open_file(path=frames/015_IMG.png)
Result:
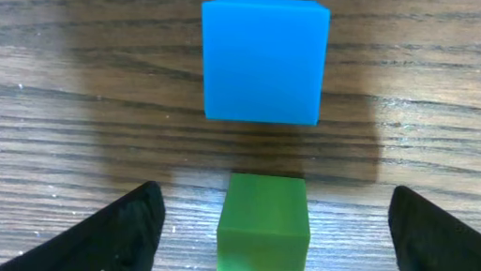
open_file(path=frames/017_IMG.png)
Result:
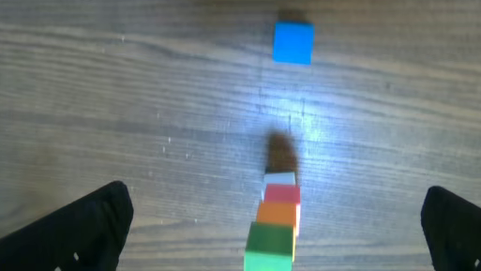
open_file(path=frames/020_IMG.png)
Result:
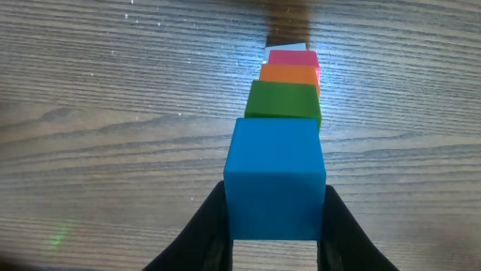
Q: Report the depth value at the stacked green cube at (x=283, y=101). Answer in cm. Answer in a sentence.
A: That's 11.0 cm.
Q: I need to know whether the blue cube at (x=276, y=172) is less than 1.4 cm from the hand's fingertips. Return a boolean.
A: False
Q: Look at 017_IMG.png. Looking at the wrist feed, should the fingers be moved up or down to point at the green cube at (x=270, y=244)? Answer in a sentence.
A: The answer is down.
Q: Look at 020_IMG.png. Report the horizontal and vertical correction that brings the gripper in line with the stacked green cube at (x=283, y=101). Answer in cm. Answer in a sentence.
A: Slide 0.3 cm to the right and 2.3 cm up.
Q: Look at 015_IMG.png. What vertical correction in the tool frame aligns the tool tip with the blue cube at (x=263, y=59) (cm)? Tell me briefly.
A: Estimate: 5.2 cm up.
